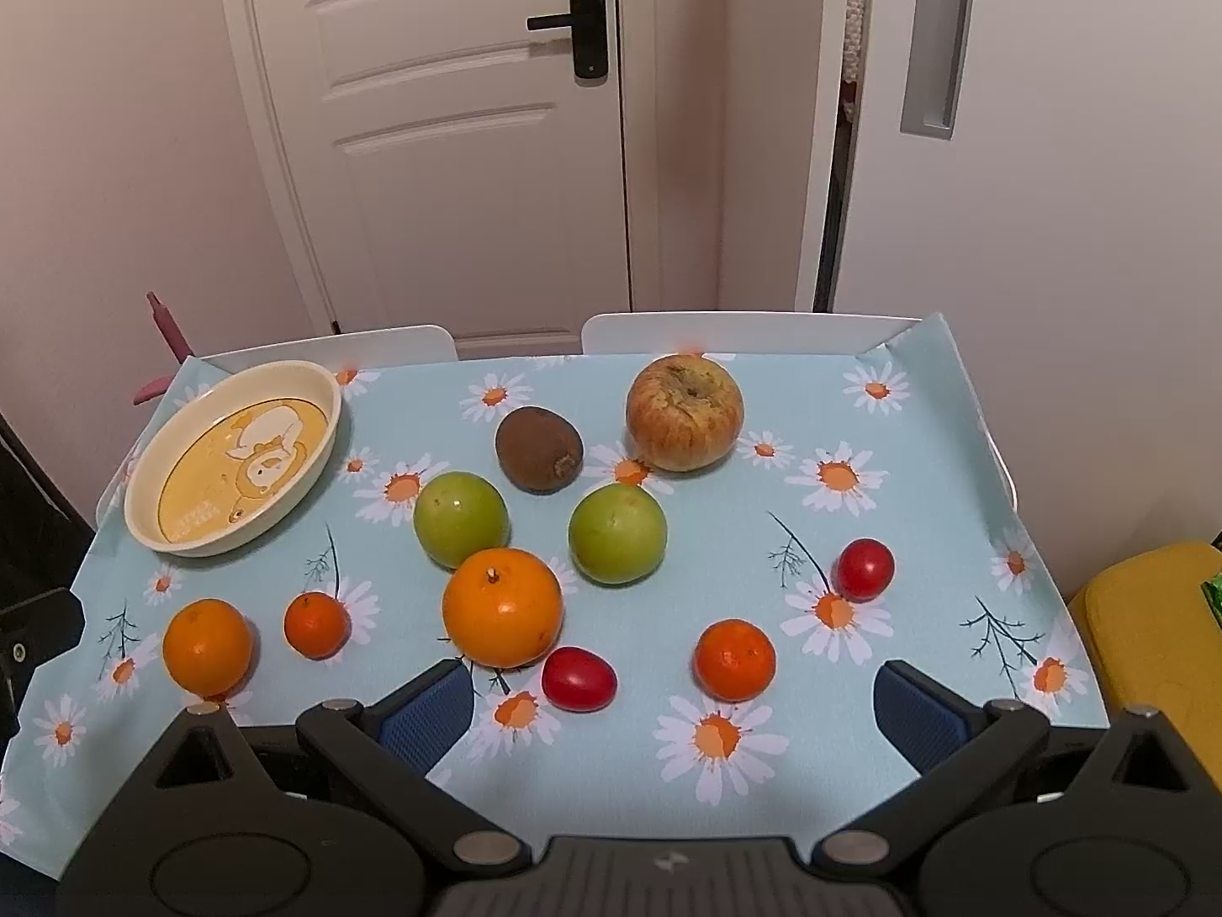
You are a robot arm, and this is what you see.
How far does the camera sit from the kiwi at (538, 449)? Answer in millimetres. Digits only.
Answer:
372
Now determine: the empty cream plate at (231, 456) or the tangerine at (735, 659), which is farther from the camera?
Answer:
empty cream plate
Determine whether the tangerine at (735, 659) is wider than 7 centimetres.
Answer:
Nope
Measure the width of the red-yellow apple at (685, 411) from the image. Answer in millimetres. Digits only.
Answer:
71
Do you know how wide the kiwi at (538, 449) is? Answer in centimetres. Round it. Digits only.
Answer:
5
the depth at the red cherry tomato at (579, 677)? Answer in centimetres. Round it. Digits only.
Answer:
28
